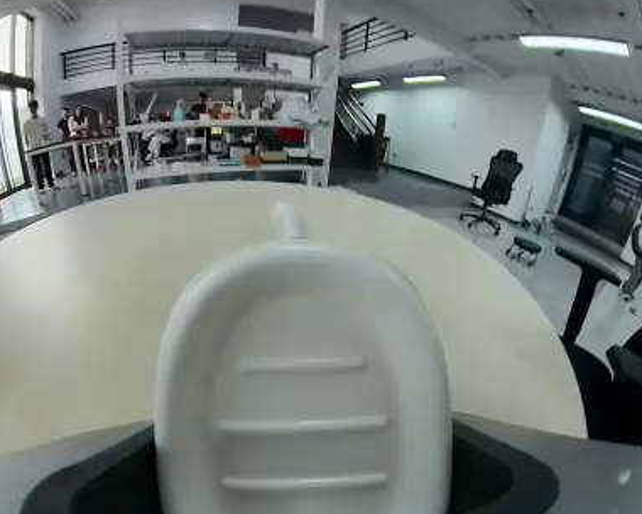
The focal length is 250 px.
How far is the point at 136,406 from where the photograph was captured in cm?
14.4

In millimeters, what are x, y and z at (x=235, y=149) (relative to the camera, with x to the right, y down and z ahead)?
(-844, -1113, 2448)

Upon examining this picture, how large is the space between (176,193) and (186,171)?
66.39 inches

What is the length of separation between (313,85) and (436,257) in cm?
255.4

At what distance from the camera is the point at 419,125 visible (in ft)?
17.578

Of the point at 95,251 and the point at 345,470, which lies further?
the point at 95,251

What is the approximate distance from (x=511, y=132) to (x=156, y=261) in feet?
18.167

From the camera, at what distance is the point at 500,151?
10.569 feet

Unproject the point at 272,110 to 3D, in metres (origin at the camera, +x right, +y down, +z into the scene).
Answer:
(-0.437, -1.423, 2.304)

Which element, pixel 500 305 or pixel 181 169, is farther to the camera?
pixel 181 169

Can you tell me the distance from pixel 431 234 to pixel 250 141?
4547 millimetres

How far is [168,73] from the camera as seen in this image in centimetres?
167.1

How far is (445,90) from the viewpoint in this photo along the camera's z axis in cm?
469.7

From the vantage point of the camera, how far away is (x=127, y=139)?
167.2cm

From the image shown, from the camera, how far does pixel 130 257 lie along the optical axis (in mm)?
337

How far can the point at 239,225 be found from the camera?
1.574 ft

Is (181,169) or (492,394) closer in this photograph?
(492,394)
